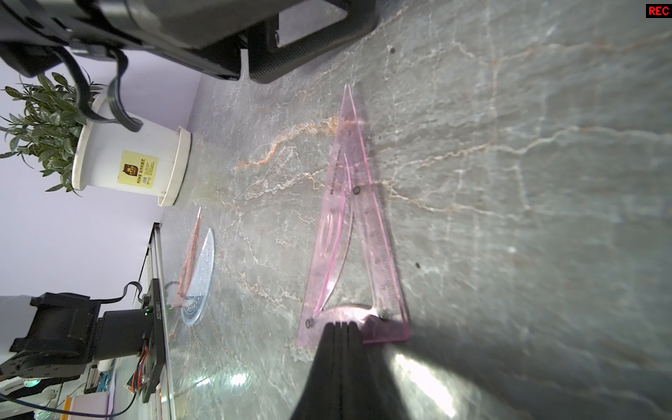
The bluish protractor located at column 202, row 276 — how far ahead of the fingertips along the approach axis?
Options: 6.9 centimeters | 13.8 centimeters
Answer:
13.8 centimeters
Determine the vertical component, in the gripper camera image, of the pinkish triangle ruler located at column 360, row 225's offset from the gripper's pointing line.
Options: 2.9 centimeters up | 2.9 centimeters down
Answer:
2.9 centimeters up
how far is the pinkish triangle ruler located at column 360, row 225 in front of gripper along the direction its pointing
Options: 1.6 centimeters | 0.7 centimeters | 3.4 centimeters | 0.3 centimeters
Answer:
3.4 centimeters
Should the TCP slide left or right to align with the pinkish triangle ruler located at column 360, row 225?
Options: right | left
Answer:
right
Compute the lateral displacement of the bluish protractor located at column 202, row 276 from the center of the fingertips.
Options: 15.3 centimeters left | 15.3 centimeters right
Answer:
15.3 centimeters left
